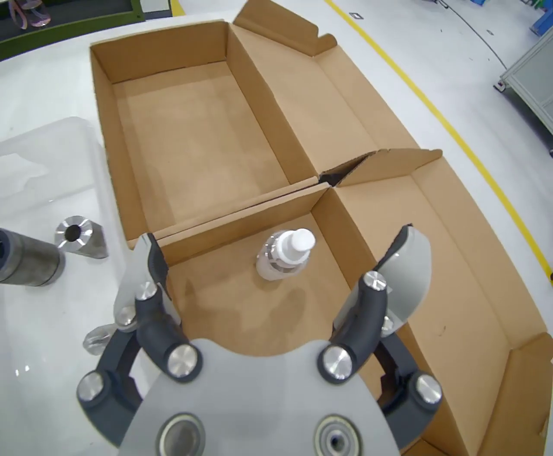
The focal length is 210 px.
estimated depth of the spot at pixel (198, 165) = 0.302 metres
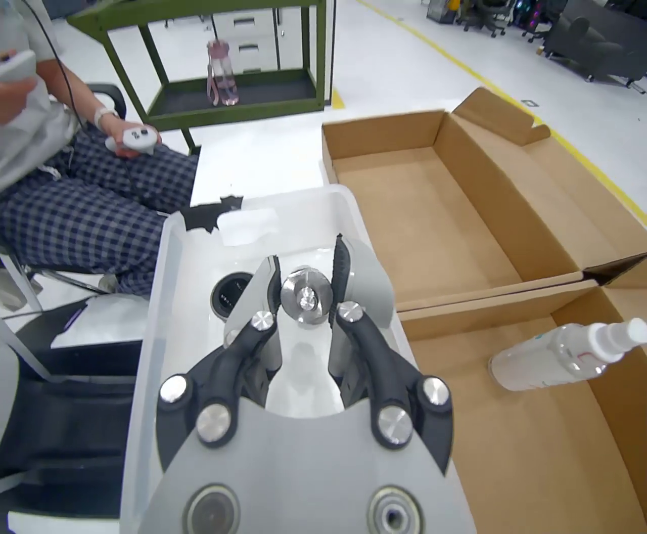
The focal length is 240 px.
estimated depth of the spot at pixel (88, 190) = 0.491 metres
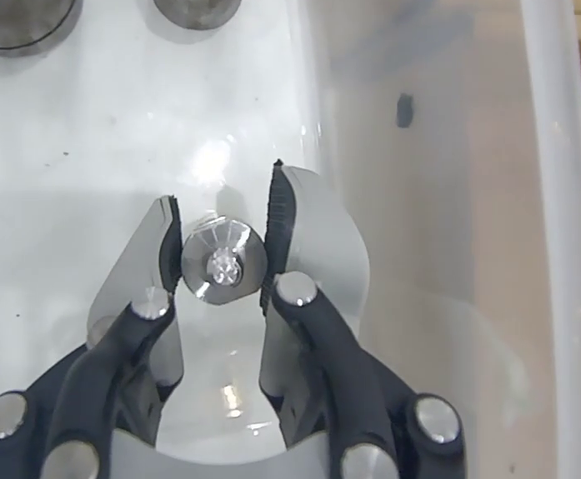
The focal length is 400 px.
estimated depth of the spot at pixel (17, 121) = 0.135 metres
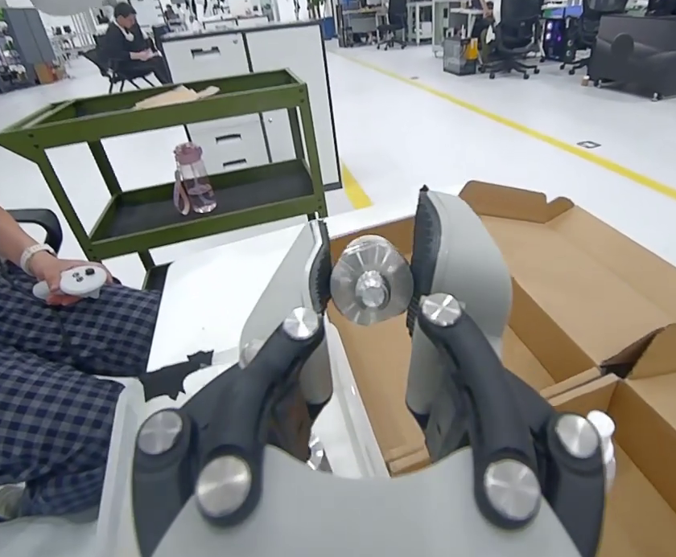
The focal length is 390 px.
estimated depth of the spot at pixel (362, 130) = 2.947 metres
